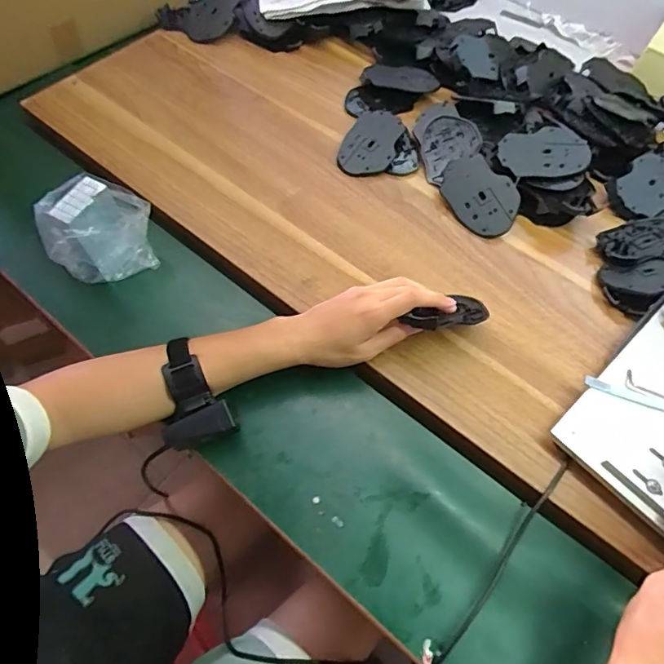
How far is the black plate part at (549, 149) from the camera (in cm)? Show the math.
Endpoints: (496, 153), (592, 153)
Actual size ≈ 12.2 cm
Apparent size = 592 - 496 = 96 px
Focal length ≈ 500 px
Distance from the camera = focal length * actual size / apparent size = 500 * 12.2 / 96 = 63.5 cm
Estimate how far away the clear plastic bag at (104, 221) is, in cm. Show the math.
Endpoints: (32, 211), (151, 211)
Actual size ≈ 13.2 cm
Apparent size = 151 - 32 = 119 px
Distance from the camera = focal length * actual size / apparent size = 500 * 13.2 / 119 = 55.5 cm
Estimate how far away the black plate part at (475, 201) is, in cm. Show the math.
Endpoints: (445, 168), (513, 224)
Actual size ≈ 11.1 cm
Apparent size = sqrt((513 - 445)^2 + (224 - 168)^2) = 88 px
Distance from the camera = focal length * actual size / apparent size = 500 * 11.1 / 88 = 63.1 cm
